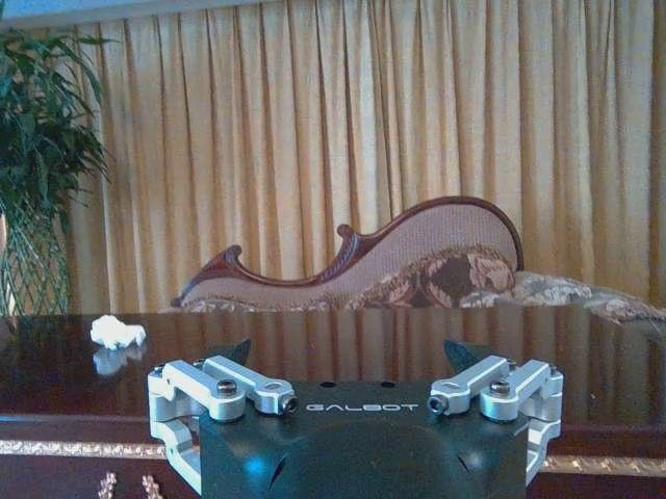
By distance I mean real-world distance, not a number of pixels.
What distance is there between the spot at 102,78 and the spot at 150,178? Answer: 0.72 m
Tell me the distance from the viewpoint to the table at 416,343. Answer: 0.57 m
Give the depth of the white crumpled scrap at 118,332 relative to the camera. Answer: 0.60 m
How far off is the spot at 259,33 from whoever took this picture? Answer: 2.48 m
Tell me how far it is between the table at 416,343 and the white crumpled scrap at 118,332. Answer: 0.44 m
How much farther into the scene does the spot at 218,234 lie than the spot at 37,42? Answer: 0.67 m
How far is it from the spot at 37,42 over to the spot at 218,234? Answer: 1.32 m
